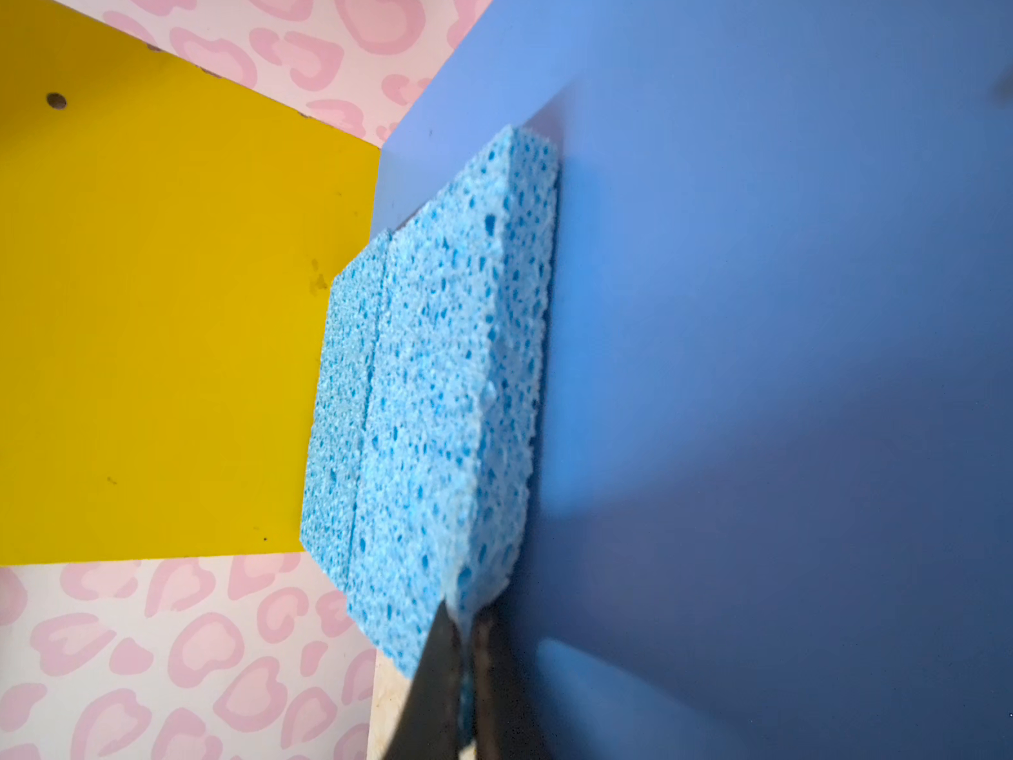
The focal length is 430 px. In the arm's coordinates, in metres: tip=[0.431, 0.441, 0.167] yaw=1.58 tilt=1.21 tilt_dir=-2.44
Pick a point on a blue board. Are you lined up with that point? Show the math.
Blue board: pixel (801, 578)
Spot straight below the gripper: (495, 618)
Offset right in the image ≈ 0.063 m
Offset up in the image ≈ 0.011 m
Image right, in the arm's axes = (cos(yaw), sin(yaw)) = (cos(1.58), sin(1.58)) = (-0.009, 1.000)
Image up, in the arm's axes = (-sin(yaw), cos(yaw)) = (-1.000, -0.009)
Move = offset right * image right + offset up * image up = 0.063 * (-0.009, 1.000) + 0.011 * (-1.000, -0.009) = (-0.012, 0.063) m
New position = tip + move = (0.431, 0.441) + (-0.012, 0.063) = (0.419, 0.504) m
Length of the move = sqrt((-0.012)^2 + 0.063^2) = 0.064 m
Lined up (within 0.02 m)? 0.064 >= 0.02, so no
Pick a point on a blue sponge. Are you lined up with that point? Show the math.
Blue sponge: pixel (440, 508)
Spot straight below the gripper: (495, 618)
Offset right in the image ≈ 0.003 m
Offset up in the image ≈ 0.022 m
Image right, in the arm's axes = (cos(yaw), sin(yaw)) = (cos(1.58), sin(1.58)) = (-0.009, 1.000)
Image up, in the arm's axes = (-sin(yaw), cos(yaw)) = (-1.000, -0.009)
Move = offset right * image right + offset up * image up = 0.003 * (-0.009, 1.000) + 0.022 * (-1.000, -0.009) = (-0.022, 0.003) m
New position = tip + move = (0.431, 0.441) + (-0.022, 0.003) = (0.409, 0.444) m
Length of the move = sqrt((-0.022)^2 + 0.003^2) = 0.022 m
Lined up (within 0.02 m)? 0.022 >= 0.02, so no
